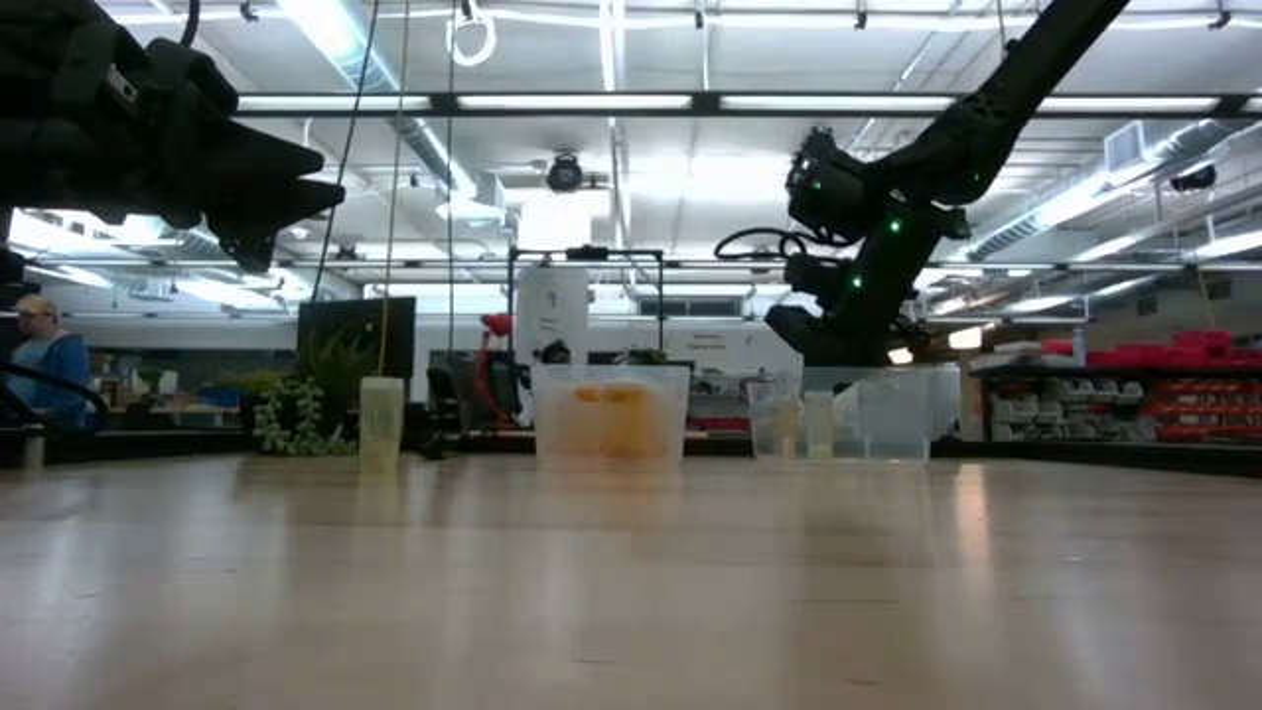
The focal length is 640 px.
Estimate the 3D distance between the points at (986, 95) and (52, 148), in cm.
64.7
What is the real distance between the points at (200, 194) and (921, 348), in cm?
61.0
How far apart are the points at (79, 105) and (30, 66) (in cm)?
12.7
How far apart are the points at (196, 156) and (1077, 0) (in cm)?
61.8
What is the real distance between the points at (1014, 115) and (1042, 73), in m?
0.034
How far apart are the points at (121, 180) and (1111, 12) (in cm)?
69.4
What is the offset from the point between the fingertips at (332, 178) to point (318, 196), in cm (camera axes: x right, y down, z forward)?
-1.6, 0.8, 1.5
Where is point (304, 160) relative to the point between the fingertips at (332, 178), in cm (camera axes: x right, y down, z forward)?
-0.6, -0.4, -2.3
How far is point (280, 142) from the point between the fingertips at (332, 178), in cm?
3.5
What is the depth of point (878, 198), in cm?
56.4
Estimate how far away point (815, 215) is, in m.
0.604
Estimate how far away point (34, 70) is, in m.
0.381
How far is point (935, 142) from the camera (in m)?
0.517
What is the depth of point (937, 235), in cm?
54.2
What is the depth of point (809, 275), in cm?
61.5
